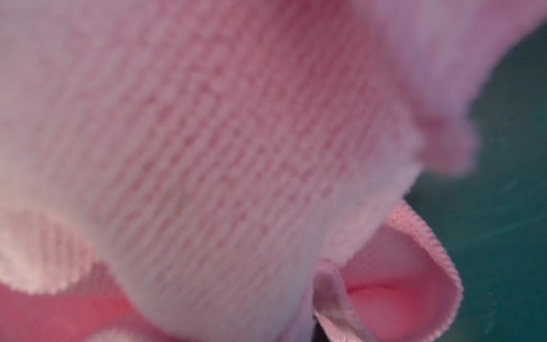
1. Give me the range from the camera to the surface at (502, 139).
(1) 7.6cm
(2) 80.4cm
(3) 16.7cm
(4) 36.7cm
1
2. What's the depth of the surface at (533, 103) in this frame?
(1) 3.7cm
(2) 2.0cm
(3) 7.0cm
3
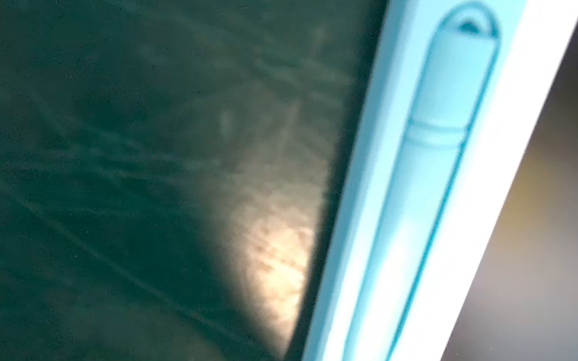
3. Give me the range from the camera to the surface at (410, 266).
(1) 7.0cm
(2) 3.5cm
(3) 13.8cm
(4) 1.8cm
1
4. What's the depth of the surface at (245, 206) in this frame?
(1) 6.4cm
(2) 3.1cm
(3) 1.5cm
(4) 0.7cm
1
